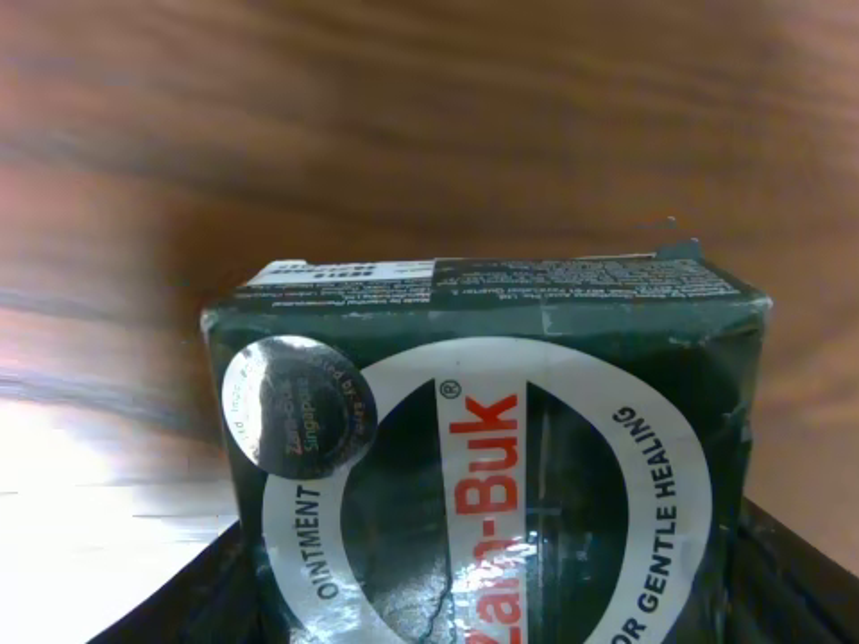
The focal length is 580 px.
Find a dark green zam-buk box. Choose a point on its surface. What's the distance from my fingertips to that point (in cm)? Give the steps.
Where the fingertips would meet: pixel (469, 532), depth ≈ 9.5 cm
Dark green zam-buk box: pixel (485, 408), depth ≈ 6.5 cm
Forward = object depth − fingertip depth = 6.5 − 9.5 = -3.0 cm
Right of the fingertips ≈ 0.2 cm
Down from the fingertips ≈ -2.5 cm
Distance = √(forward² + right² + down²) = √((-3.0)² + 0.2² + (-2.5)²) = 3.9 cm
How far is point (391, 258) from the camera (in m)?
0.12
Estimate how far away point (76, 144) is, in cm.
9.4
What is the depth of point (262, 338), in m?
0.06
